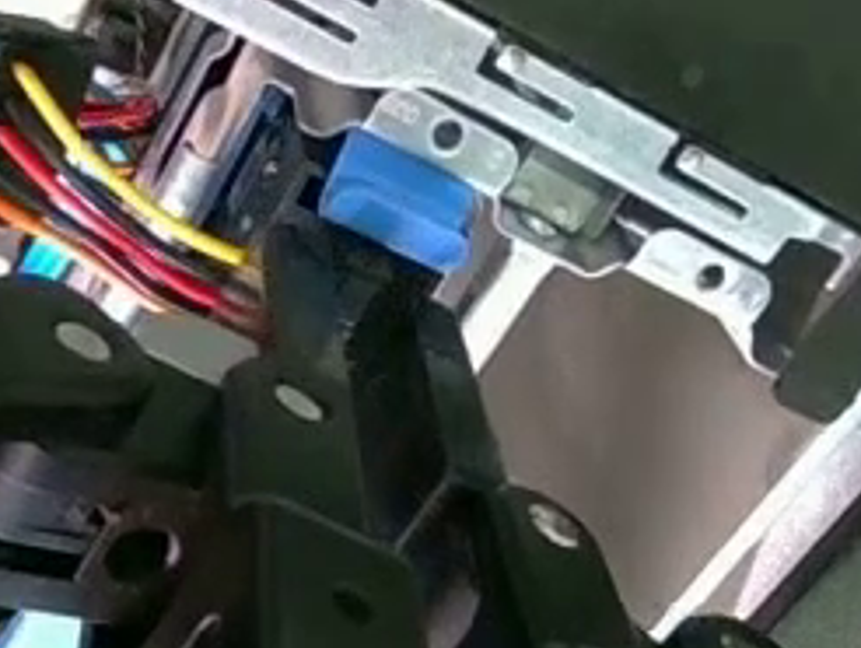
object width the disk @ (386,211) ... 1 cm
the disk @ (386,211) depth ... 15 cm
